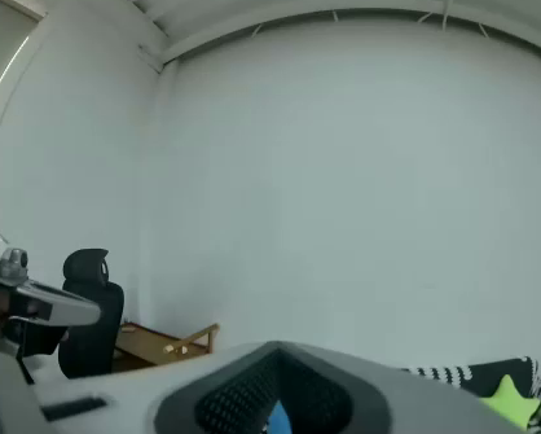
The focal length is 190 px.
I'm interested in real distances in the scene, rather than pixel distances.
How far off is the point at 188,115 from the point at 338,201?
1.148 m

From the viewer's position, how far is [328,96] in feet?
3.112

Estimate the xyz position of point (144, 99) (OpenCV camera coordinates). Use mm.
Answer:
(-932, -904, 1257)

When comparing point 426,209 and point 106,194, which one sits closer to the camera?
point 426,209

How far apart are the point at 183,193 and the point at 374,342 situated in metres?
1.271

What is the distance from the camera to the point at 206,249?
3.321ft

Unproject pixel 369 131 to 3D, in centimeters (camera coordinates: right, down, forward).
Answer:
(45.6, -41.6, 84.4)

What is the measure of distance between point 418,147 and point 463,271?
58.6 centimetres

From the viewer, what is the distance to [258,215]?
946mm

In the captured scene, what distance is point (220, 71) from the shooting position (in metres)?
1.254

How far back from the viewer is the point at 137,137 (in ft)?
4.057

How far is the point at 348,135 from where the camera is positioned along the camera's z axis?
0.874 m

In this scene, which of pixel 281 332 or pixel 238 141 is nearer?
pixel 281 332

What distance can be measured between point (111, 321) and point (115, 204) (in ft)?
2.587

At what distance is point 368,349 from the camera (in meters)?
0.655

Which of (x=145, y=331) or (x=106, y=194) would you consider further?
(x=106, y=194)

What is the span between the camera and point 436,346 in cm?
55.2

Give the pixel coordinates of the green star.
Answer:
(509,400)

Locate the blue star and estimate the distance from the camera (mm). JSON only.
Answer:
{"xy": [277, 428], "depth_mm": 464}
